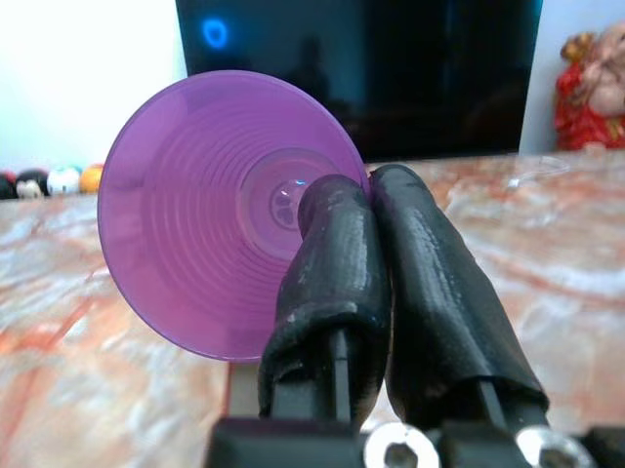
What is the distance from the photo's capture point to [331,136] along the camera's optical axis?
0.402 feet

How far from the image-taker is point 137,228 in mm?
121

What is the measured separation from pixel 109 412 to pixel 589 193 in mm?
730

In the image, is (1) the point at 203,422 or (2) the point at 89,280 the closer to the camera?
(1) the point at 203,422

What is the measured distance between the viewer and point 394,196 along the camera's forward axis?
82 mm

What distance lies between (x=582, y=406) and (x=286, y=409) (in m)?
0.27

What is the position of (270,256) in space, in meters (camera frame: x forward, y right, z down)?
(0.149, -0.017, 0.013)

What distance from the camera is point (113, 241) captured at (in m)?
0.12

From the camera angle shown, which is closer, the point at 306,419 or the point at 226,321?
the point at 306,419

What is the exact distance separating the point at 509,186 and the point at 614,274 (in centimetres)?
33.9

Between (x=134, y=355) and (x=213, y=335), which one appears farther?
(x=134, y=355)

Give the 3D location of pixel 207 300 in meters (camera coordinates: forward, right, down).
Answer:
(0.131, -0.036, 0.026)

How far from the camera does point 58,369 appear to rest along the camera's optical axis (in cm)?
33.7

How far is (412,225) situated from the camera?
7.1cm

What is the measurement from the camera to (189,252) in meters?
0.13

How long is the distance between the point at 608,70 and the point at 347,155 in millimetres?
1613

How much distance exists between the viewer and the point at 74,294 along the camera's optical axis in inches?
18.22

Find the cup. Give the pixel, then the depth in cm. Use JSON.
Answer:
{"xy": [229, 210], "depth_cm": 14.4}
